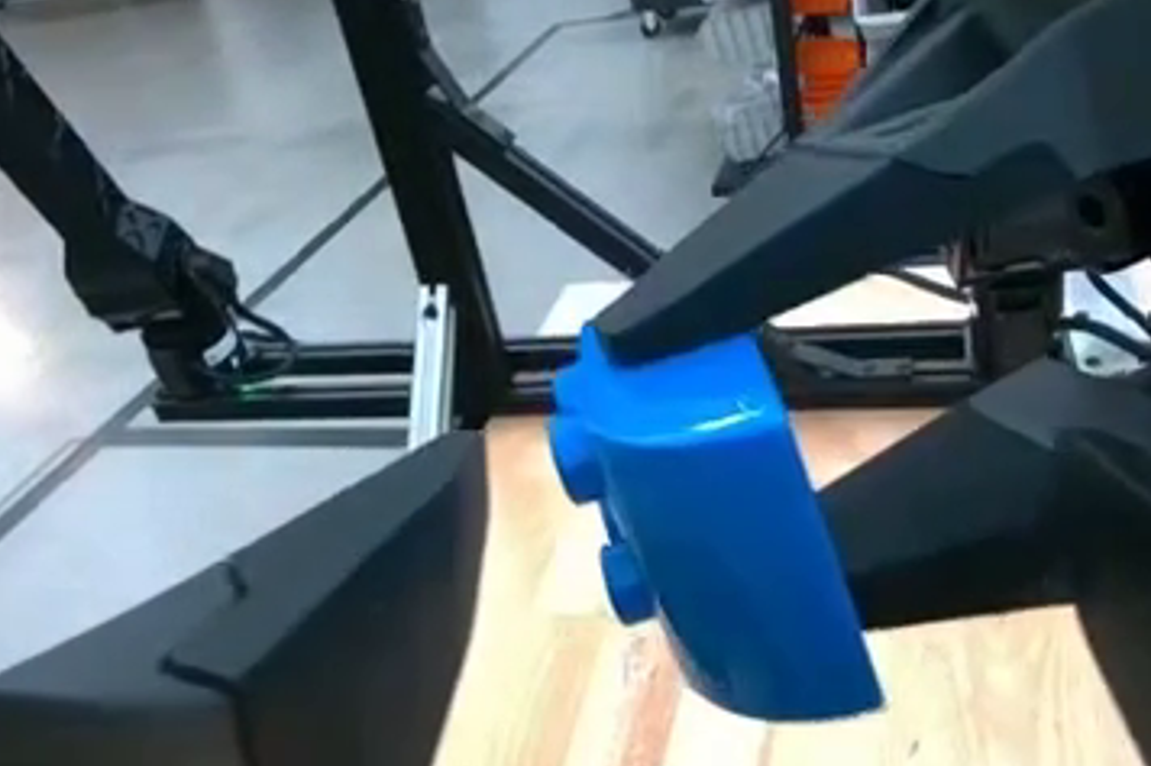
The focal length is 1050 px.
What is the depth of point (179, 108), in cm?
458.2
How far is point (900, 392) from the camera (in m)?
0.660
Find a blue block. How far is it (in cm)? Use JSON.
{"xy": [677, 454], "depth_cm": 9.1}
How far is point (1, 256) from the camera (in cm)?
359.6
